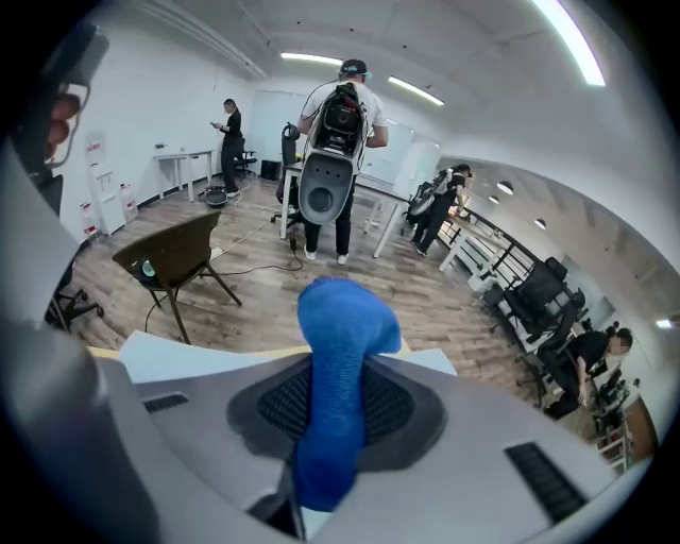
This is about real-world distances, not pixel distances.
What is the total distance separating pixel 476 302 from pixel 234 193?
4267 mm

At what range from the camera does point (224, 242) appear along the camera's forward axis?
1.41 metres

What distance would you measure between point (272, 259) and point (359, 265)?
2.976 ft

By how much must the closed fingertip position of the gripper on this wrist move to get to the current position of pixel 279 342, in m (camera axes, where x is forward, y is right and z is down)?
(0.779, -0.370, 0.371)

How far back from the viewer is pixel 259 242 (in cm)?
157.1

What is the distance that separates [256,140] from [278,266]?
4.59 meters

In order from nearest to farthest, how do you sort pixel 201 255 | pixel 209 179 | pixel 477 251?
pixel 201 255 → pixel 209 179 → pixel 477 251

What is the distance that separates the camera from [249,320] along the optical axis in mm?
927

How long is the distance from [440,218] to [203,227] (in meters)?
2.74

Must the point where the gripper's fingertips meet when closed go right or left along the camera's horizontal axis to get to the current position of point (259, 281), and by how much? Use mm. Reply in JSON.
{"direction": "left", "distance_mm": 653}

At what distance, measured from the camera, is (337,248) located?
1608 millimetres

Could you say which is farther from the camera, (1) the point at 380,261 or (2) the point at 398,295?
(1) the point at 380,261

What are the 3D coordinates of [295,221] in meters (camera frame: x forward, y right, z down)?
(1.943, -0.592, -0.652)

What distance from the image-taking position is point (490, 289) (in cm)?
196.7

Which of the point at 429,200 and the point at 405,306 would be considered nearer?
the point at 405,306

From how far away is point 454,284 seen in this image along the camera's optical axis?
2061mm

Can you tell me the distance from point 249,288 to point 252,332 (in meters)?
0.37

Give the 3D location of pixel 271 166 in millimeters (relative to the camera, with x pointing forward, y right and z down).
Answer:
(3736, -1960, -2944)

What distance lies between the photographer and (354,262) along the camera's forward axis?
1755 mm

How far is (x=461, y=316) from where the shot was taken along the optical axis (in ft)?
5.06

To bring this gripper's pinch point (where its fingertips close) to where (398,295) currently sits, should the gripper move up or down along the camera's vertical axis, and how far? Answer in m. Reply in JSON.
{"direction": "down", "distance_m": 0.178}

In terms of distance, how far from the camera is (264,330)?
908 mm

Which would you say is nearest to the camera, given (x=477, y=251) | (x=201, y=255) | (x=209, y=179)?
(x=201, y=255)

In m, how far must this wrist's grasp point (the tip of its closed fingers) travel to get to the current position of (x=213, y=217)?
0.76

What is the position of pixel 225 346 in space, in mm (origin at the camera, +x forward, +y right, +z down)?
(754, -672, 429)

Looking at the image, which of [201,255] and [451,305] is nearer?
[201,255]

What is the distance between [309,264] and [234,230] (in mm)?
1026
